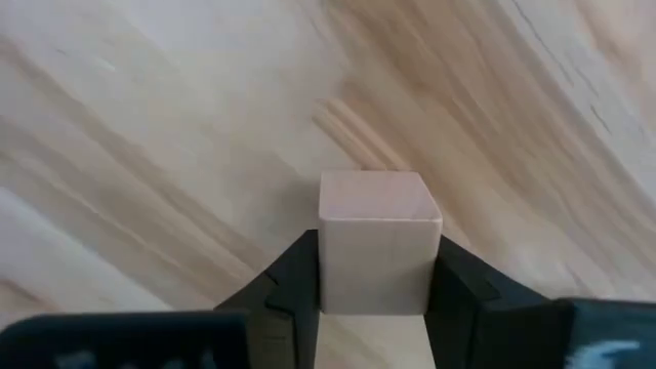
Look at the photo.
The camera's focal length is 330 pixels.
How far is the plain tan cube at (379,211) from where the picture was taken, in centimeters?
Approx. 8.2 centimeters.
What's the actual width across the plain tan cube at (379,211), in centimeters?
Approx. 2.9 centimeters.
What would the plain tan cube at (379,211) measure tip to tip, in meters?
Approx. 0.043 meters.
